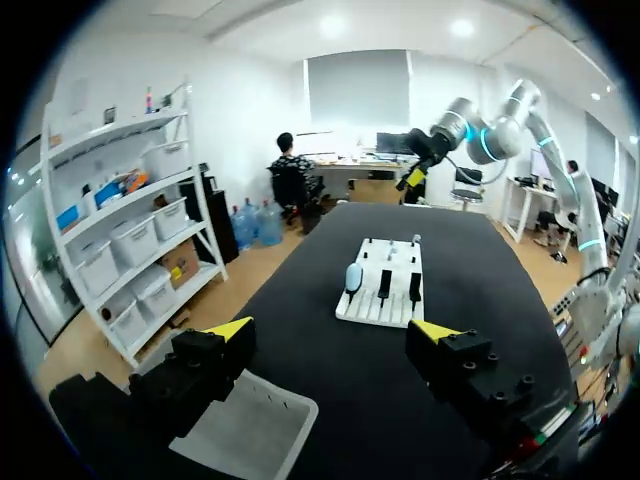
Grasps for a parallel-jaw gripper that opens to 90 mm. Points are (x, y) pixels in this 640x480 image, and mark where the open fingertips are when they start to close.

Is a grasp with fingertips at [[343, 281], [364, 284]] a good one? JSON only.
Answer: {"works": true}

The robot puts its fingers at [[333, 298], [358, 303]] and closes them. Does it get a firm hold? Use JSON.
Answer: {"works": false, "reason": "misses"}

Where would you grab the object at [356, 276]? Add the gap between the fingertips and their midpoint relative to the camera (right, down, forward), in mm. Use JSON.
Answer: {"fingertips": [[341, 281], [366, 284]], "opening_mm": 47, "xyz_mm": [45, 73, 393]}

